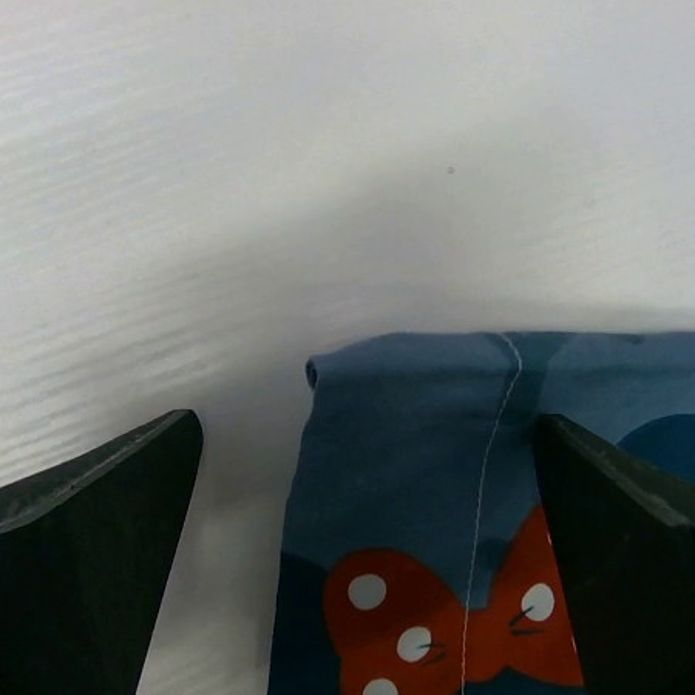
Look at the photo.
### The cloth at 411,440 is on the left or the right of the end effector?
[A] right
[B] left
A

